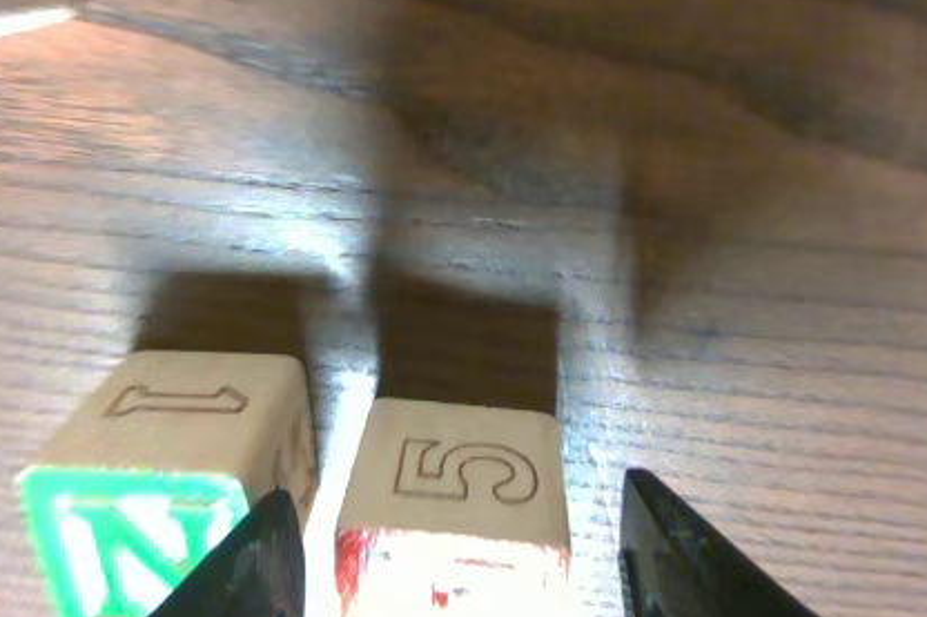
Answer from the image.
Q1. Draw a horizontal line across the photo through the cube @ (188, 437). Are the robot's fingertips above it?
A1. no

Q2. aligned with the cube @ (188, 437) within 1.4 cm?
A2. no

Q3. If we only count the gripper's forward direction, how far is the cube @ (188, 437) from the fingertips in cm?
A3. roughly 0.5 cm

